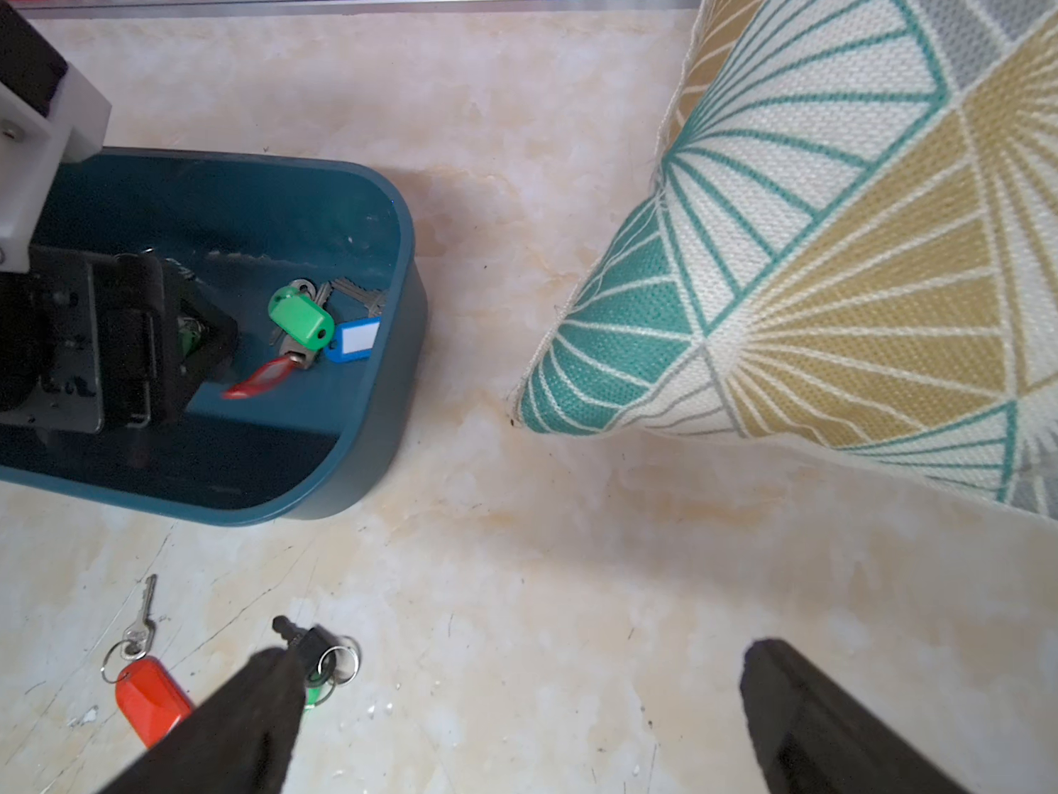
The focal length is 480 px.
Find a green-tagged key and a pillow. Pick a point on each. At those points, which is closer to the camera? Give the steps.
Green-tagged key: pixel (293, 312), depth ≈ 27.2 cm
Pillow: pixel (893, 273), depth ≈ 12.3 cm
Compare the depths: 12.3 < 27.2
Closer to the camera: pillow
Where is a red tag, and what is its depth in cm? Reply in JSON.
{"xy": [151, 699], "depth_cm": 22.2}
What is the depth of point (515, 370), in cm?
26.0
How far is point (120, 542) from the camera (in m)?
0.252
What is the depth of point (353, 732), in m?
0.210
